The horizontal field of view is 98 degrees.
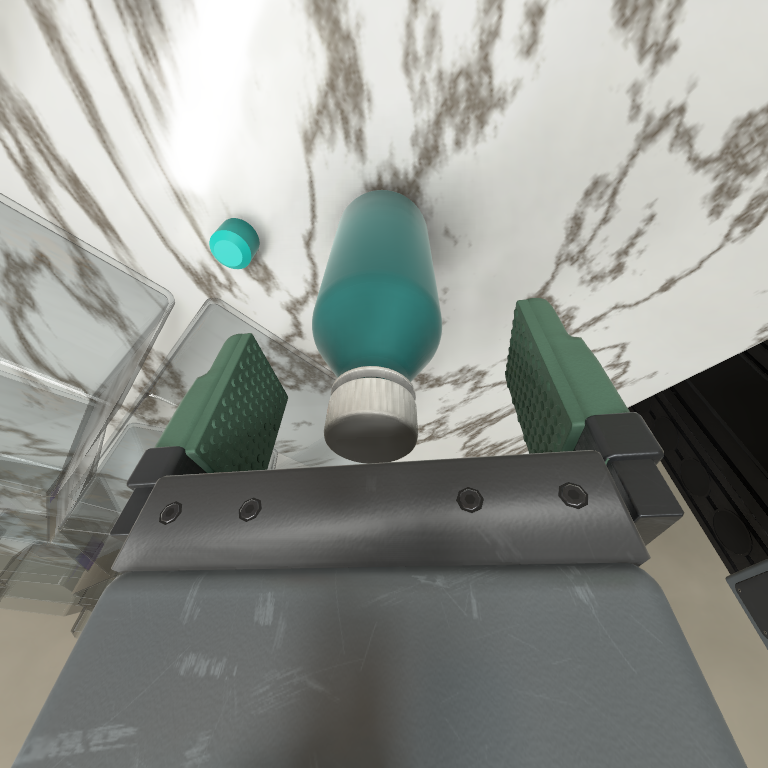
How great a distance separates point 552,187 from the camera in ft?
0.608

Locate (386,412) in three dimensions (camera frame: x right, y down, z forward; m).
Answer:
(0.001, 0.008, 0.095)

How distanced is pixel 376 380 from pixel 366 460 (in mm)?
30

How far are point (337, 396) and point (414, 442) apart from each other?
0.028 meters

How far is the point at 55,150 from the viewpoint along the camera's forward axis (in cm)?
17.8

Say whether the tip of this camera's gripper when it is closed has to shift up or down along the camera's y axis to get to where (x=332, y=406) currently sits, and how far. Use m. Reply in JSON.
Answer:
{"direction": "down", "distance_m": 0.018}

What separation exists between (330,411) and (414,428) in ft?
0.087

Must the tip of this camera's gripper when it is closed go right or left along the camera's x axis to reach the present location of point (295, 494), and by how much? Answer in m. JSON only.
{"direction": "left", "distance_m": 0.018}

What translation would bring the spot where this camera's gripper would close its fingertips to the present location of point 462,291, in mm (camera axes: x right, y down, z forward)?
(55, -55, 104)

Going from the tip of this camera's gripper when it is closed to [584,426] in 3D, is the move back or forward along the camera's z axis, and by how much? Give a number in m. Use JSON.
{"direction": "back", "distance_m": 0.055}

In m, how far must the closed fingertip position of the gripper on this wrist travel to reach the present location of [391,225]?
0.065

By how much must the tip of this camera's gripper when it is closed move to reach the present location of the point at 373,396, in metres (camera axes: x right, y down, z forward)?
(-0.004, 0.015, -0.033)

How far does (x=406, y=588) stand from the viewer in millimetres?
52

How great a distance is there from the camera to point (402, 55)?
148 mm

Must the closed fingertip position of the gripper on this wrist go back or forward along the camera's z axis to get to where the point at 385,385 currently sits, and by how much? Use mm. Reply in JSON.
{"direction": "back", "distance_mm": 30}

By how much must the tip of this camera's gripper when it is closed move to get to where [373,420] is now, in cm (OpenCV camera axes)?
(-0.4, 2.2, -3.5)

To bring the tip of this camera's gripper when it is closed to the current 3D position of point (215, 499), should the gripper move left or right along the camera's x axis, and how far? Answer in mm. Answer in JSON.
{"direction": "left", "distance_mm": 36}

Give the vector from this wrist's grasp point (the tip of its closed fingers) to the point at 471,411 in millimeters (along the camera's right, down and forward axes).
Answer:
(88, 39, 203)

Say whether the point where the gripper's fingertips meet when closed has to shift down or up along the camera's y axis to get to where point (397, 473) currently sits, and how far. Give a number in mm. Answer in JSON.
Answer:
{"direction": "down", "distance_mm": 29}

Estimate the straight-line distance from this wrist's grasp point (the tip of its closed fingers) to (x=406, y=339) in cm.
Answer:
1.5
